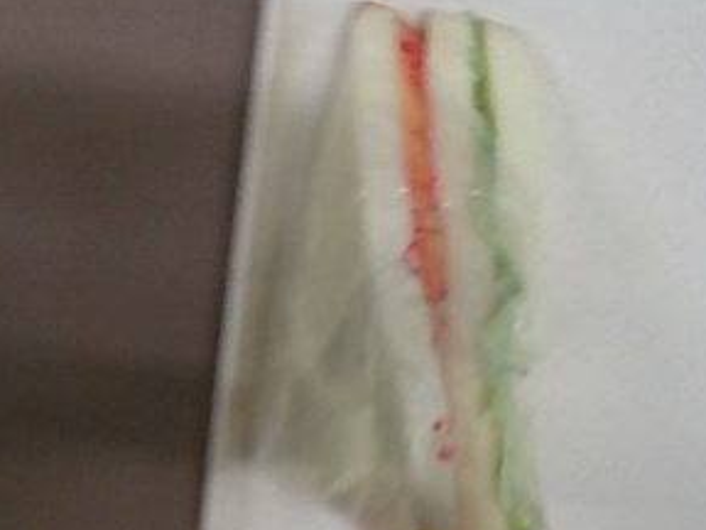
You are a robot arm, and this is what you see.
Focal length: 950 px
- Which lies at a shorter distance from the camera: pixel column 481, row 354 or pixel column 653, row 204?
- Pixel column 481, row 354
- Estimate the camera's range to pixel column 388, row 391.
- About 22.8 centimeters
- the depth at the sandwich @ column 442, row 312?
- About 22.8 centimeters
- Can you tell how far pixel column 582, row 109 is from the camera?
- About 28.5 centimeters
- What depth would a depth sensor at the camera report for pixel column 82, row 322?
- About 30.4 centimeters
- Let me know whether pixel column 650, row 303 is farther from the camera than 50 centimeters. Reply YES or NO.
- NO
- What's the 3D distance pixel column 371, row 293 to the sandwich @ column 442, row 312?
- About 1.9 centimeters
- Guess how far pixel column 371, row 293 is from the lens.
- About 23.7 centimeters
